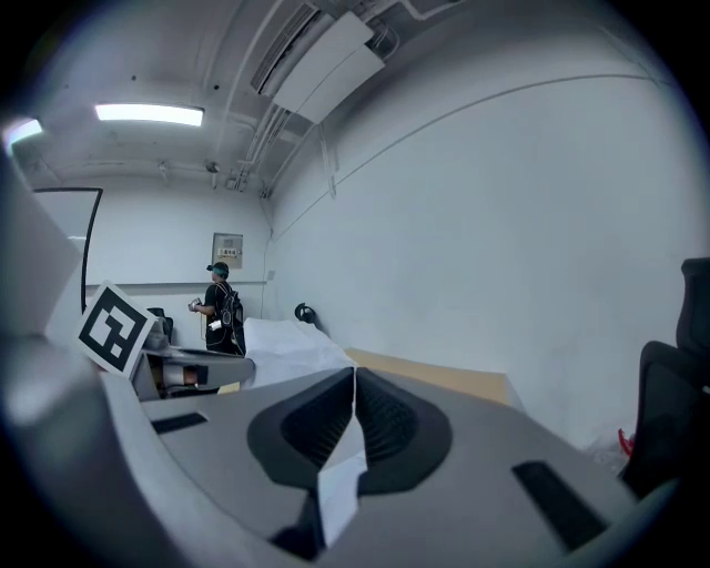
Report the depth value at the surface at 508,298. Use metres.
0.584 metres
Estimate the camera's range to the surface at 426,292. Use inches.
34.3 inches
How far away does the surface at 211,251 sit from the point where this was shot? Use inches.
82.0 inches
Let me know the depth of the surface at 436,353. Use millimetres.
825 millimetres
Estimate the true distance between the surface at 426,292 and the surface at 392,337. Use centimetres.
37.3 centimetres
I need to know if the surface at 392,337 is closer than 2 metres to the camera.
yes
